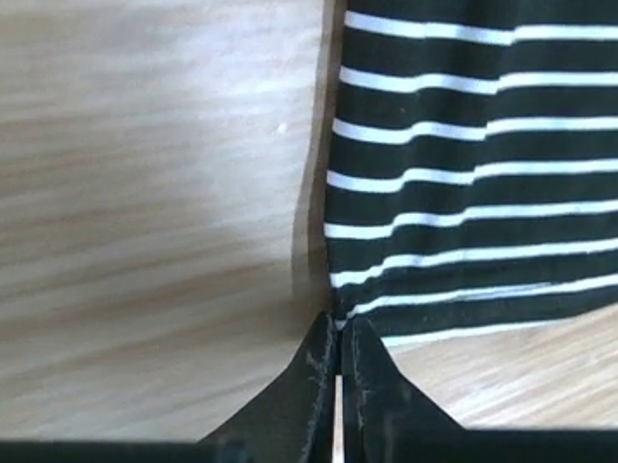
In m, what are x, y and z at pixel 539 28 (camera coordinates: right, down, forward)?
(0.051, -0.045, 0.147)

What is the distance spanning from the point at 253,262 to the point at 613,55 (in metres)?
0.099

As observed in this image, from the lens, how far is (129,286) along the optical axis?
5.05 inches

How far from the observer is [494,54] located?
0.462ft

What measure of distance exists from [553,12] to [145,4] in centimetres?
8.9

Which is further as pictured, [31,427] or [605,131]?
[605,131]

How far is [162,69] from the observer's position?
0.385 feet

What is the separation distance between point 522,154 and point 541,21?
30 mm

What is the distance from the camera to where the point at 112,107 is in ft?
0.381

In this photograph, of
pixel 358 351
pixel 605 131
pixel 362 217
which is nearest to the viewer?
pixel 358 351

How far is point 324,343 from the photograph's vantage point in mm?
126

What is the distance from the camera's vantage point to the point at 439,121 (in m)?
0.144

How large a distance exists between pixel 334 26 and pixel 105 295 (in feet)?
0.216

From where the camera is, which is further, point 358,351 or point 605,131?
point 605,131

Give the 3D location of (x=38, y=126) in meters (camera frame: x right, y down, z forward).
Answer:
(-0.043, -0.017, 0.112)

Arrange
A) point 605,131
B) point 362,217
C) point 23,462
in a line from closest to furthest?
point 23,462, point 362,217, point 605,131

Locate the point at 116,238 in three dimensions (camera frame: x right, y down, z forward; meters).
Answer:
(-0.034, 0.001, 0.124)

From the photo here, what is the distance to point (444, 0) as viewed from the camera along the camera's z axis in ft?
0.434

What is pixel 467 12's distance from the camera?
13.6cm

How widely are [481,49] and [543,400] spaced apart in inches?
4.48

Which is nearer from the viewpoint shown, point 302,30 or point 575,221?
point 302,30

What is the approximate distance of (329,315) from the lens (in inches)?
5.75
